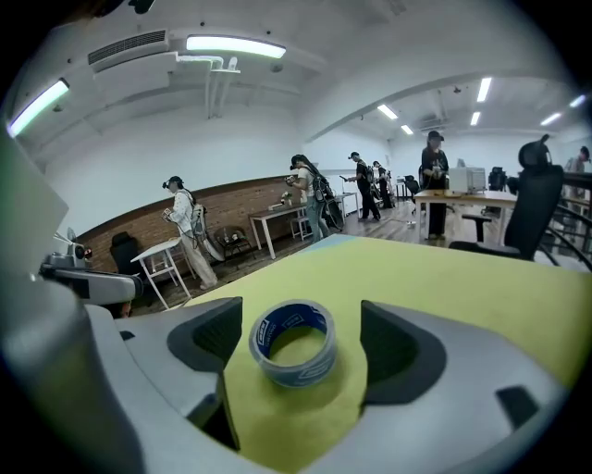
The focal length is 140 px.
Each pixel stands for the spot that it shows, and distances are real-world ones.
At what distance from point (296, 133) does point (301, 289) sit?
3.541 meters

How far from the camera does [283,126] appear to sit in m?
2.655

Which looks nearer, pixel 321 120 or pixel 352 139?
pixel 321 120

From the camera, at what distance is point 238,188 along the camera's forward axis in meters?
2.507

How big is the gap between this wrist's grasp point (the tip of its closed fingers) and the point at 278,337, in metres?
0.108

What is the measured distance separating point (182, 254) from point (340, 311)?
9.174 ft

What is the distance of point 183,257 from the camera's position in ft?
6.762

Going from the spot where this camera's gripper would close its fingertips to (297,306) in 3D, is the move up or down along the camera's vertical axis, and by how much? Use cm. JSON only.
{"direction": "down", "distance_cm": 3.9}

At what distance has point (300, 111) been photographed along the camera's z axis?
2555mm

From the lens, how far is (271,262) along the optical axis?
215.2cm

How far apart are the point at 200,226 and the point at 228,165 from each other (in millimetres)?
1422

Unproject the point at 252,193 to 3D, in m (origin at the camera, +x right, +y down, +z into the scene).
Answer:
(-0.885, -0.832, 2.677)

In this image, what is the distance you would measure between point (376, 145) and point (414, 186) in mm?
3049

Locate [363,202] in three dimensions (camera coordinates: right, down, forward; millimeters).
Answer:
(1646, -795, 3214)

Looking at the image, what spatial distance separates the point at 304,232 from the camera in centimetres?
318.1

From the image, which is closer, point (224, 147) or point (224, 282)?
point (224, 282)

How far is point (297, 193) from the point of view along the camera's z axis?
321.6 centimetres

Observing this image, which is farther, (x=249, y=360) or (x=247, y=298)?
(x=247, y=298)

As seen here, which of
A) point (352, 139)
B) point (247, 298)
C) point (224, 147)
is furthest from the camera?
point (352, 139)

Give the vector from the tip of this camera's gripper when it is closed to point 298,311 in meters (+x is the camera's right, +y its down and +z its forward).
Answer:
(0.009, 0.047, 0.062)

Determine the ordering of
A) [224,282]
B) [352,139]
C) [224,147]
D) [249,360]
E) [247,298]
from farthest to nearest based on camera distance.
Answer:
[352,139] > [224,147] > [224,282] > [247,298] > [249,360]

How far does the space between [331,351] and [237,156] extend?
2.956 m

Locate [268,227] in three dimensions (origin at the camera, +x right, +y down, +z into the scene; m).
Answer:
(-0.606, -0.155, 2.946)

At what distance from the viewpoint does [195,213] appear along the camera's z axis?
145.4 cm

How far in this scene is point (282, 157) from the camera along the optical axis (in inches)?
109.19

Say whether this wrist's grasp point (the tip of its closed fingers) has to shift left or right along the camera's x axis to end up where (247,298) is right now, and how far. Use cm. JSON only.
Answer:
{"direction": "left", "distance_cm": 9.5}

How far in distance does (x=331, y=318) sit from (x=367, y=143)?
19.267 ft
